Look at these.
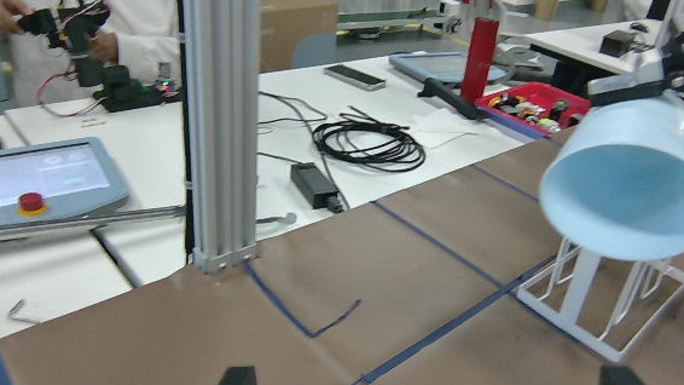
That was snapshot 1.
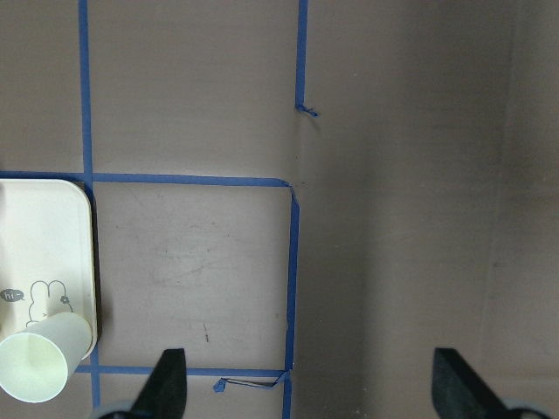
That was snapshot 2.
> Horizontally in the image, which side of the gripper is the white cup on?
left
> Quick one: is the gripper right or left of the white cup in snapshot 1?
left
